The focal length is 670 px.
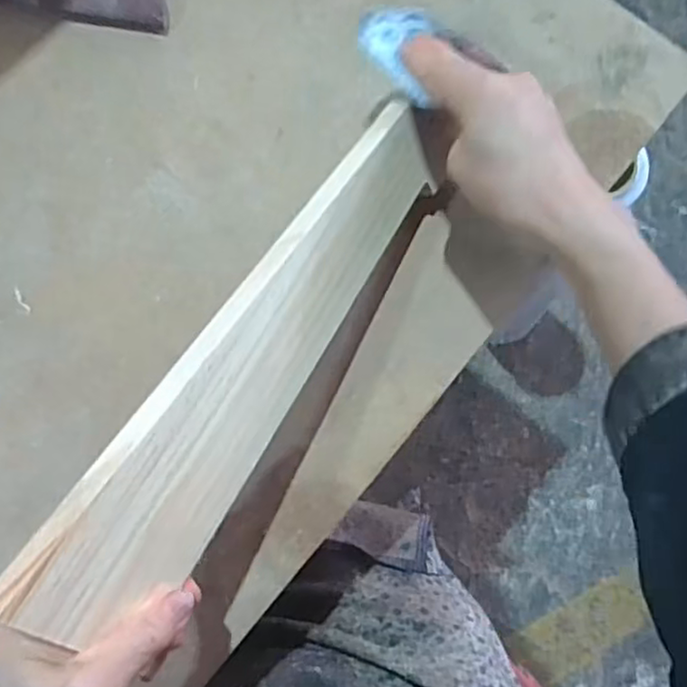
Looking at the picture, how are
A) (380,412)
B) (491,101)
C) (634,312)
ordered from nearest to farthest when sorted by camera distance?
(634,312)
(491,101)
(380,412)

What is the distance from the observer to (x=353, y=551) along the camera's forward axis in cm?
48.7

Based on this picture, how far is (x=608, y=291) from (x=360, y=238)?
0.127m

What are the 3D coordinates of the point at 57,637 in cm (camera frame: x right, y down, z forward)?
(-10.9, 11.2, 24.6)

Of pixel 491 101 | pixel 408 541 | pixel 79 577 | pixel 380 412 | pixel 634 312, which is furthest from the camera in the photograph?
pixel 408 541

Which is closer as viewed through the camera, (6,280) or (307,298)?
(307,298)

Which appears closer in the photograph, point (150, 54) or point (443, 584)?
point (150, 54)

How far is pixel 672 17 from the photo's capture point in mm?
1286

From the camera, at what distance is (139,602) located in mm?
269

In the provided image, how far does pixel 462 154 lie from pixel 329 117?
126 mm

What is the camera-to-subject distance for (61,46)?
44.5 cm

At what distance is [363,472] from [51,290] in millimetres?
217

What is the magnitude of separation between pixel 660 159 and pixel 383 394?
1.081 metres

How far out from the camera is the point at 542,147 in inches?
12.18

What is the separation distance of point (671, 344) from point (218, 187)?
27.4 cm

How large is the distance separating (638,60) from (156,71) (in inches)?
12.29

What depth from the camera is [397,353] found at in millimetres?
390

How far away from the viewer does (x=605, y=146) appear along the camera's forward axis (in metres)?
0.428

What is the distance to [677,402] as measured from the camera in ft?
0.888

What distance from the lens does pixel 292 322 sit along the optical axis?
0.323 meters

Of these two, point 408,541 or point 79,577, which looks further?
point 408,541

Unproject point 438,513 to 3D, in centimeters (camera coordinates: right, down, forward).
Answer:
(15.5, 27.9, 106.8)

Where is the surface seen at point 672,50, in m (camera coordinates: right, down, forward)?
(0.215, -0.190, 0.451)
